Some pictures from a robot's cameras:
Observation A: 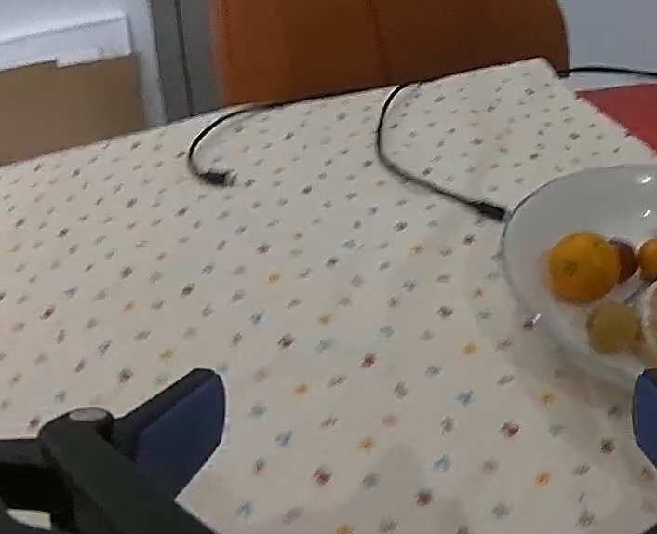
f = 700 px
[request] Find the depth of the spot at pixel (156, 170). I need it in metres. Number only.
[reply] 0.518
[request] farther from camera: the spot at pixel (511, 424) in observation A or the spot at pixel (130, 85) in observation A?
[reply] spot at pixel (130, 85) in observation A
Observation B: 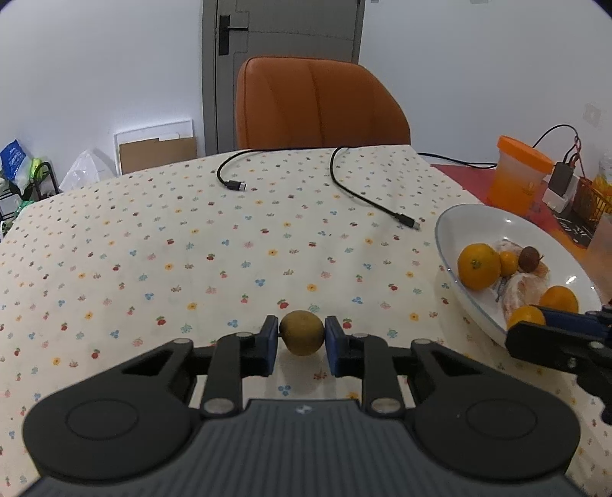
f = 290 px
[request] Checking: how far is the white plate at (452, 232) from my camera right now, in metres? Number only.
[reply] 0.232
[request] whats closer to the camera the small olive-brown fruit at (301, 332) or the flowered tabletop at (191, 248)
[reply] small olive-brown fruit
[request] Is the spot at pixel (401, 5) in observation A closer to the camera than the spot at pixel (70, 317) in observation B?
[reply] No
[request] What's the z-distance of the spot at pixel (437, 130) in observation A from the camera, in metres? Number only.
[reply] 0.536
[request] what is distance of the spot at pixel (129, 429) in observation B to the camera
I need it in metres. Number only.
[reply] 0.044
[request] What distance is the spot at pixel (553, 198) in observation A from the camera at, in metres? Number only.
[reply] 0.390
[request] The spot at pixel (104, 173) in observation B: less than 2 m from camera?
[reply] Yes
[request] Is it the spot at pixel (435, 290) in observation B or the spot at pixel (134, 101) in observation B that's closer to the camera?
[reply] spot at pixel (435, 290) in observation B
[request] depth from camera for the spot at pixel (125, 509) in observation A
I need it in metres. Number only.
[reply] 0.077
